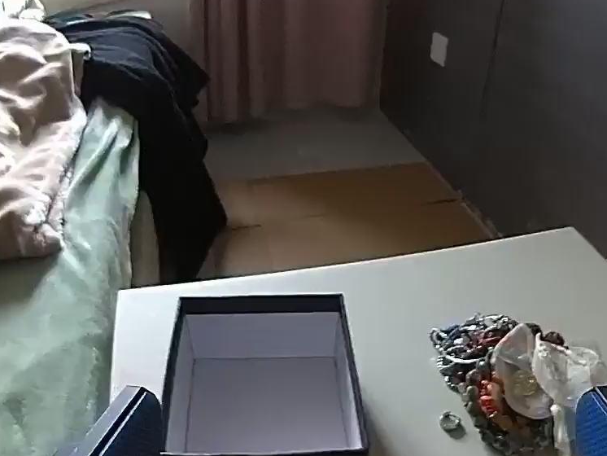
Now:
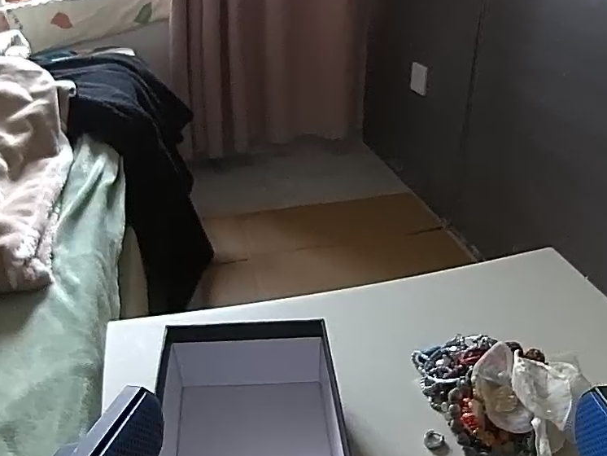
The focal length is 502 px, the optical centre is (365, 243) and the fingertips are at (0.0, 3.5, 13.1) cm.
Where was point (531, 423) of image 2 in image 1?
[550, 410]
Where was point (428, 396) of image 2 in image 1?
[445, 375]
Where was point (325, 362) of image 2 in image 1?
[342, 338]
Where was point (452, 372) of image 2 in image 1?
[471, 352]
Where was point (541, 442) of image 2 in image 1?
[559, 429]
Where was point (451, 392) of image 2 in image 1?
[470, 373]
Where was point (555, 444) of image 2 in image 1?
[572, 432]
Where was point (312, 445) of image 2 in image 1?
[326, 426]
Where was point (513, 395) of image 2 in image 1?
[532, 380]
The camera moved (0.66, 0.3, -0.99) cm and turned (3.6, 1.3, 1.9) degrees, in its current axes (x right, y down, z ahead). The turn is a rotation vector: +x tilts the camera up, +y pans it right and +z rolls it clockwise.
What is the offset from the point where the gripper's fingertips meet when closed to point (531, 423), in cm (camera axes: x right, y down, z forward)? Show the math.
Same point in image 1: (550, 410)
Lens distortion: too large to triangulate
Depth ≈ 28.0 cm
Right of the camera ≈ 10.1 cm
Down from the camera ≈ 11.0 cm
Offset = (right, down, depth) - fingertips = (10.1, 11.0, 28.0) - (0.0, 3.5, 13.1) = (10.1, 7.5, 14.9) cm
Is that point where the fingertips would close? no
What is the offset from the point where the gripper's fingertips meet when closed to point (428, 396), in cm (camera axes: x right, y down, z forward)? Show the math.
Same point in image 1: (445, 375)
Lens distortion: small
Corrected for the turn = (445, 375) rotated by (-3.6, -1.3, -1.9) degrees = (440, 406)
Parallax in x = 440 - 428 = 12 px
Pixels from centre = 440 - 365 = 75 px
Depth = (focal length × move right - pixels from centre × move ahead) / parallax = (502 × 0.66 - 75 × (-0.99)) / 12 = (331.32 - (-74.25)) / 12 = 405.57 / 12 = 33.8 cm
Right of the camera ≈ 4.4 cm
Down from the camera ≈ 10.7 cm
Offset = (right, down, depth) - fingertips = (4.4, 10.7, 33.8) - (0.0, 3.5, 13.1) = (4.4, 7.2, 20.7) cm
Is that point where the fingertips would close? no
